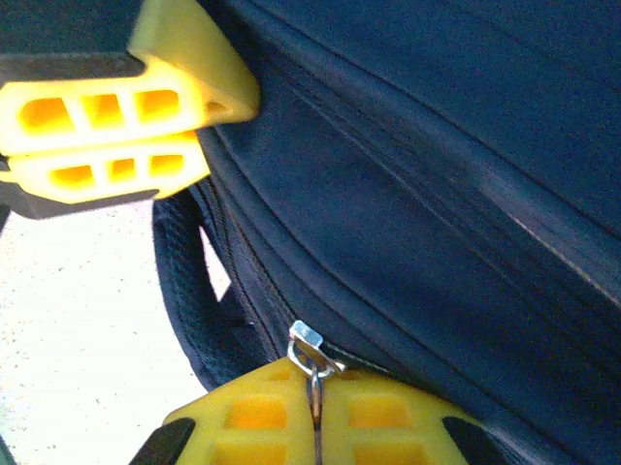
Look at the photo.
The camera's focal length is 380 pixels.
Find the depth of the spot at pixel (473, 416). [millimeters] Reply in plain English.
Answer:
The spot at pixel (473, 416) appears at a camera distance of 69 mm.
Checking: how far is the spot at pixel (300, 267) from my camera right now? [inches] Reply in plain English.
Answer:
In this image, the depth of the spot at pixel (300, 267) is roughly 3.5 in.
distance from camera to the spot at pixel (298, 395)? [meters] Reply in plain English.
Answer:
The estimated depth of the spot at pixel (298, 395) from the camera is 0.070 m.
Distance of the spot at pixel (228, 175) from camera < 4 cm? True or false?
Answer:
false
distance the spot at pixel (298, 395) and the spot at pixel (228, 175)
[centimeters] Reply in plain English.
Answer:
In the real scene, the spot at pixel (298, 395) and the spot at pixel (228, 175) are separated by 5.8 cm, point to point.
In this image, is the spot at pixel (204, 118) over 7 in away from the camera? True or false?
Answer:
false
